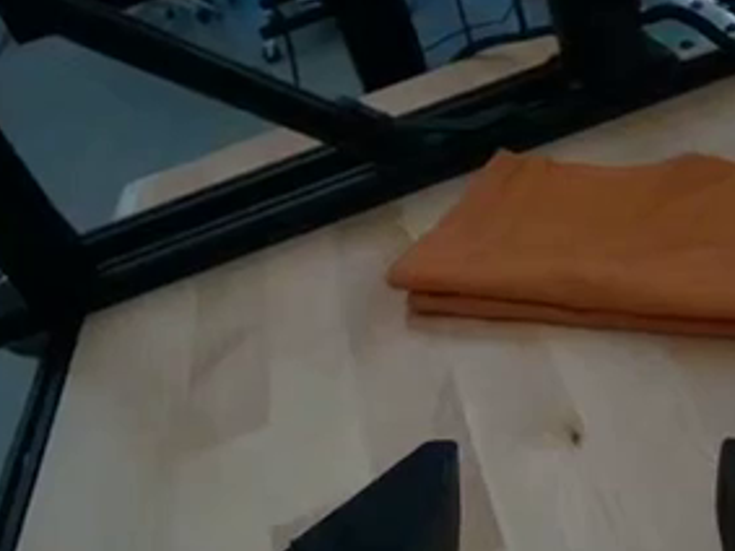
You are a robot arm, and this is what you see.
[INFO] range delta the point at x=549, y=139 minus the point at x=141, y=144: -89.4 inches
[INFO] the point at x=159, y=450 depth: 16.2 inches
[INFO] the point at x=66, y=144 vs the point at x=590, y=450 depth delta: 107.7 inches
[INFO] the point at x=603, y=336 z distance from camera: 14.0 inches
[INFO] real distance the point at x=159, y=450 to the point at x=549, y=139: 11.2 inches
